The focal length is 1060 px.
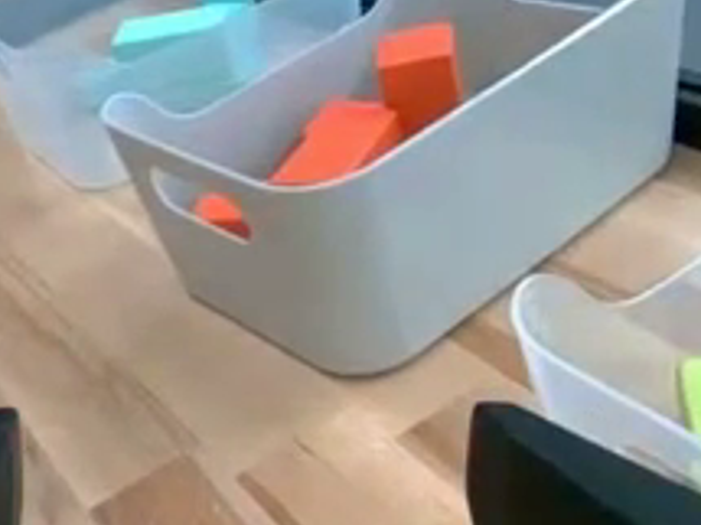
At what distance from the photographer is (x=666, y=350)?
305mm

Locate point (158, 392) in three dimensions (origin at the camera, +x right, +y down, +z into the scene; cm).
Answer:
(-7.2, 4.8, 38.5)

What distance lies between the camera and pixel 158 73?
1.728 ft

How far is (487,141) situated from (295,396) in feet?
0.352

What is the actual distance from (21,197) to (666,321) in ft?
1.173

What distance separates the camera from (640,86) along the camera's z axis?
0.409 m

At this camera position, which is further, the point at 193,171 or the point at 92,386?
the point at 92,386

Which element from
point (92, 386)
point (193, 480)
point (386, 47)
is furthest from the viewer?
point (386, 47)

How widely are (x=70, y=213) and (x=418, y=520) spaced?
0.277 meters

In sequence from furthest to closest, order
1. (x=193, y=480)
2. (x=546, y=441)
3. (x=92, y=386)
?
(x=92, y=386) → (x=193, y=480) → (x=546, y=441)

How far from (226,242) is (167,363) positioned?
0.191 feet

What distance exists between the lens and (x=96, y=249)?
482mm

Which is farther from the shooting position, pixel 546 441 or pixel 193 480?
pixel 193 480

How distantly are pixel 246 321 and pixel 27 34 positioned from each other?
0.942 ft

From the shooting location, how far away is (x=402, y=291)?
0.356 metres

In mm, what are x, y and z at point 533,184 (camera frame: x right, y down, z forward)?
(61, -27, 387)

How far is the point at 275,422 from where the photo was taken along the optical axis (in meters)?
0.361

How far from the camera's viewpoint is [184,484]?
0.342m

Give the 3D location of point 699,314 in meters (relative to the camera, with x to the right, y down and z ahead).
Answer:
(0.092, 0.014, 0.309)

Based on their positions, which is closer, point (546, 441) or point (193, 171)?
point (546, 441)

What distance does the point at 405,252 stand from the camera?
34.9cm

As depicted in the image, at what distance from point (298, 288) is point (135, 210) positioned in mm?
173

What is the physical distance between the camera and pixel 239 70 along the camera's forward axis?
550 mm
